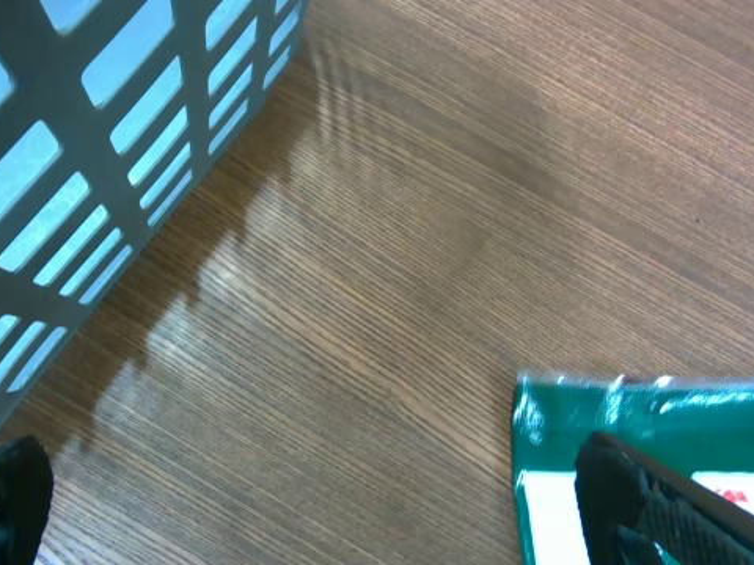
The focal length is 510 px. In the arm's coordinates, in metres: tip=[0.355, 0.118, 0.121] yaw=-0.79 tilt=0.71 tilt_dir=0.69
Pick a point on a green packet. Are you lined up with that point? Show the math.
Green packet: at (715, 426)
Going straight down, the gripper lands at: (288, 435)
Offset right in the picture ≈ 0.202 m
Offset up in the picture ≈ 0.005 m
Picture right, in the arm's axes = (cos(yaw), sin(yaw)) = (cos(-0.79), sin(-0.79)) = (0.704, -0.710)
Picture up, in the arm's axes = (-sin(yaw), cos(yaw)) = (0.710, 0.704)
Move = offset right · picture right + offset up · picture up = 0.202 · (0.704, -0.710) + 0.005 · (0.710, 0.704) = (0.146, -0.140) m
Target = tip + move = (0.355, 0.118) + (0.146, -0.140) = (0.501, -0.022) m
Length of the move = √(0.146² + (-0.140)²) = 0.202 m
Lined up (within 0.02 m)? 0.202 ≥ 0.02, so no
